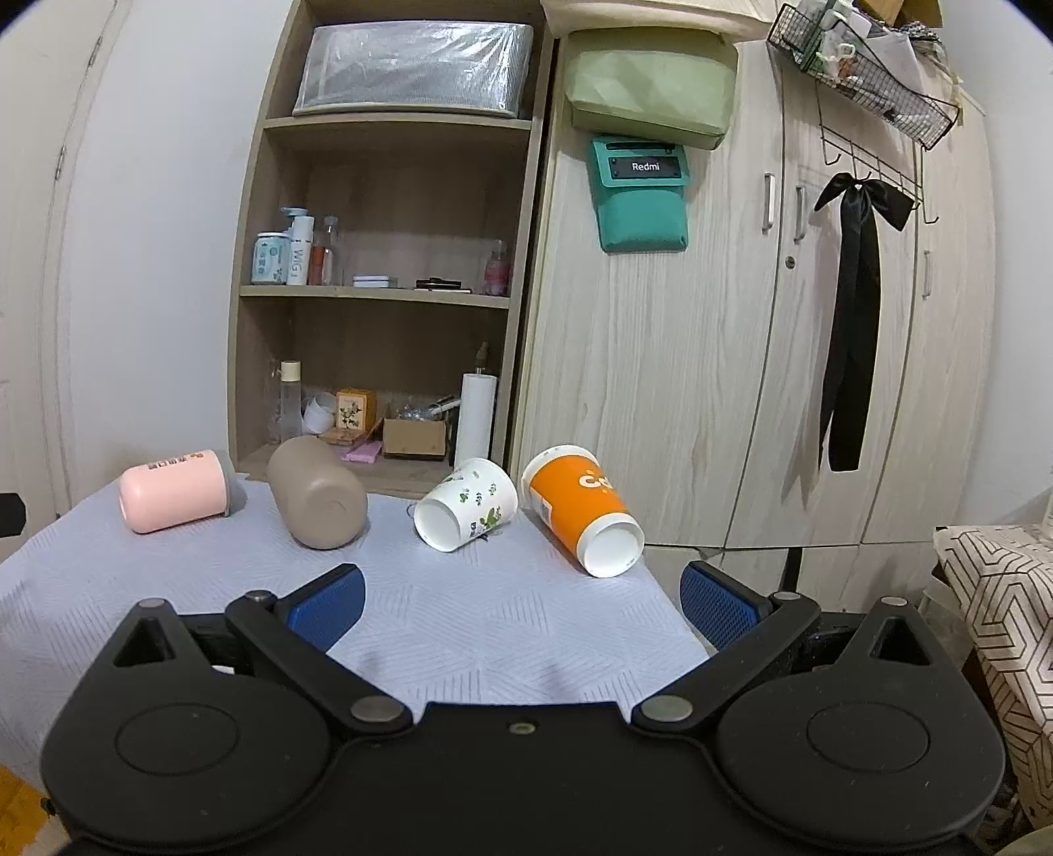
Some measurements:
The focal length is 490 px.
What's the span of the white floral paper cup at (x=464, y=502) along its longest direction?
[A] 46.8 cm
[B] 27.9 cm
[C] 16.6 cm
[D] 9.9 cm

D

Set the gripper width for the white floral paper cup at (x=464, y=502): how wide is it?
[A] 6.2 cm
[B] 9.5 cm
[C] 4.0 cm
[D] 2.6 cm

A

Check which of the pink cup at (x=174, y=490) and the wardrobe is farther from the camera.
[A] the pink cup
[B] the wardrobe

B

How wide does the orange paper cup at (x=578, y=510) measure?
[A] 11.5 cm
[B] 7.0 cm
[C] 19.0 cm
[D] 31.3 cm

B

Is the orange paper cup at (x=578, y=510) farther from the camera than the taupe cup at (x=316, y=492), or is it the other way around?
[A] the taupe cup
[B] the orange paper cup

B

